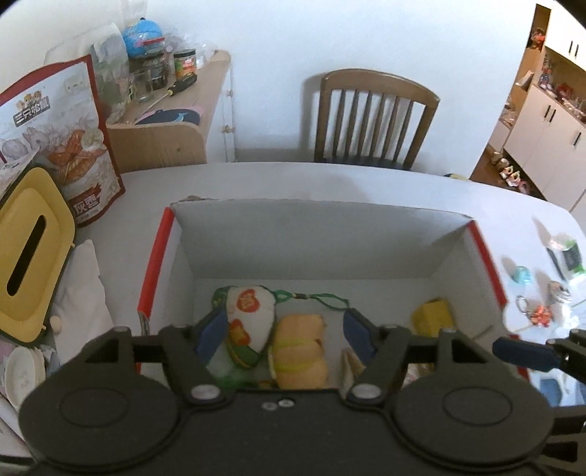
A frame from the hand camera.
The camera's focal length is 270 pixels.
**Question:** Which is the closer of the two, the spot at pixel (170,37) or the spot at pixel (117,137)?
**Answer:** The closer one is the spot at pixel (117,137).

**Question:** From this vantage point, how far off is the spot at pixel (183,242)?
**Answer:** It's 21.7 centimeters away.

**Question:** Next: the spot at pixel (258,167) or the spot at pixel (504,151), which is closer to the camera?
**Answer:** The spot at pixel (258,167), it seems.

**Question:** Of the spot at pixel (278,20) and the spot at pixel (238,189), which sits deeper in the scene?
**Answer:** I'd go with the spot at pixel (278,20).

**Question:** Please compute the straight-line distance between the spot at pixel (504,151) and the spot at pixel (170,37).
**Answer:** 253.5 centimeters or so.

